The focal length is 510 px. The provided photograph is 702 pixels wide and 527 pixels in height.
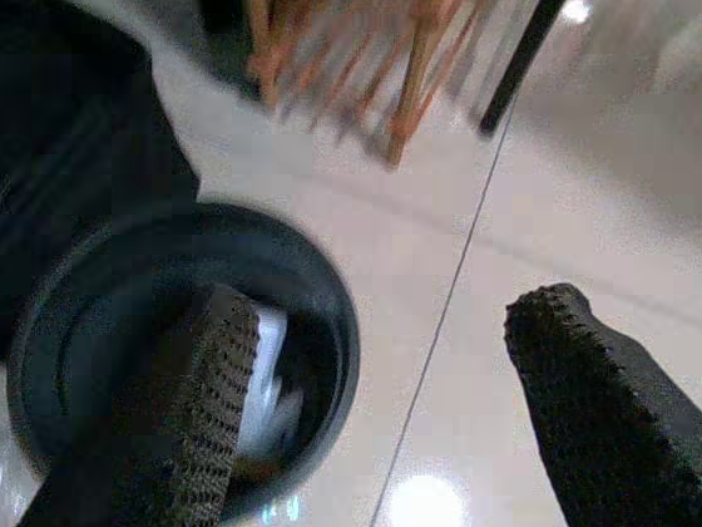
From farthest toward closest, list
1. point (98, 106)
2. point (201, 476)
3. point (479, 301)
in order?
point (479, 301)
point (98, 106)
point (201, 476)

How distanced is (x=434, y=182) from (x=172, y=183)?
347 mm

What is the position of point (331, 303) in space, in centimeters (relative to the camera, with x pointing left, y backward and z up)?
(1.5, -40.6, -3.1)

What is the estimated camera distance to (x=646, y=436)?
0.062 metres

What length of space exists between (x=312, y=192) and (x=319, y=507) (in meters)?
0.390

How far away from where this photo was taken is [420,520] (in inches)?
21.80

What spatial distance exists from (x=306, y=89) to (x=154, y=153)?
0.294 meters

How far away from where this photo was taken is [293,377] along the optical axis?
1.779 feet

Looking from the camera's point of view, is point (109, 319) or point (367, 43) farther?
point (367, 43)

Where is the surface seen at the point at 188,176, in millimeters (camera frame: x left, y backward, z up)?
(204, -643, 110)

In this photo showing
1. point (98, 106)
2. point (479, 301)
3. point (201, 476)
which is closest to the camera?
point (201, 476)

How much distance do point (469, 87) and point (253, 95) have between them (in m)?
0.325

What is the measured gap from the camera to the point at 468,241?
684 mm

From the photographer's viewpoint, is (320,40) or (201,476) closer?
(201,476)

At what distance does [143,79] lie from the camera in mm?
475

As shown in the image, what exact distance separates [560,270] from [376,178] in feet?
0.906

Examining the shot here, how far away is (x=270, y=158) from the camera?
70.6 centimetres

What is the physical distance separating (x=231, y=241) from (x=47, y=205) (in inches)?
6.08

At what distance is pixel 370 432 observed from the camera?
58.6 cm

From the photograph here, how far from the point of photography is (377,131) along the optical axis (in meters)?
0.735

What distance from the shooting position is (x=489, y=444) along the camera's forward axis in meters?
0.589

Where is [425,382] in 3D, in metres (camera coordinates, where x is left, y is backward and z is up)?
(-0.091, -0.614, -0.143)

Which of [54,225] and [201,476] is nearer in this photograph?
[201,476]
